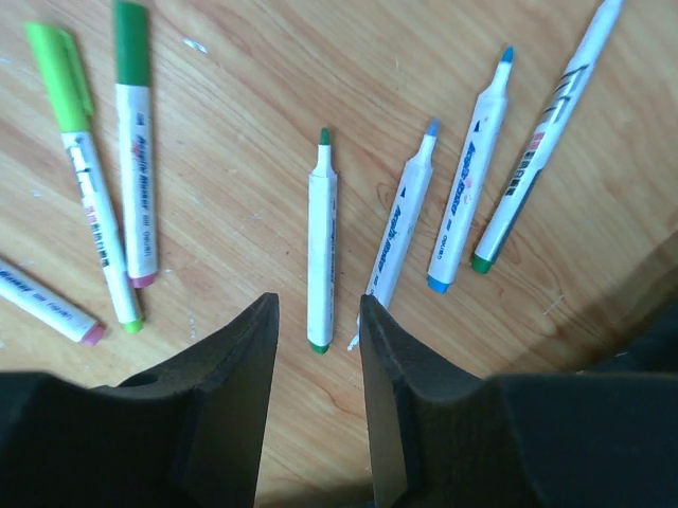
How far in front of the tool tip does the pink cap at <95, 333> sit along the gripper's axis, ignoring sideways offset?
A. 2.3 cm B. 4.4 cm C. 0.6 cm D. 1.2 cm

A. 2.3 cm

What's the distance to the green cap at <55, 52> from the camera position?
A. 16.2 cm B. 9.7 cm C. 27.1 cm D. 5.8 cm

A. 16.2 cm

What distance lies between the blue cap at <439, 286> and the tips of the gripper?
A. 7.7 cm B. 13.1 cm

A. 7.7 cm

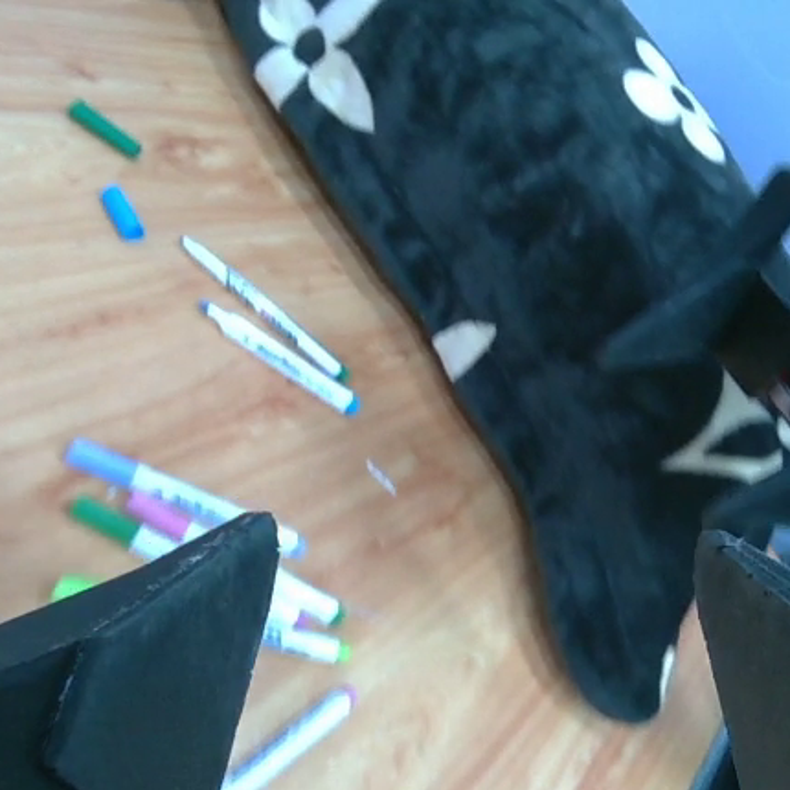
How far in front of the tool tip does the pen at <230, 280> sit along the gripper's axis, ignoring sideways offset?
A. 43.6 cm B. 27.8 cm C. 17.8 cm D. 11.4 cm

B. 27.8 cm

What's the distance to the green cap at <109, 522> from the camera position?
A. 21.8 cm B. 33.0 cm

B. 33.0 cm

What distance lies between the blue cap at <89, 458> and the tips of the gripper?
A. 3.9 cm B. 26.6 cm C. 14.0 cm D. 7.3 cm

B. 26.6 cm

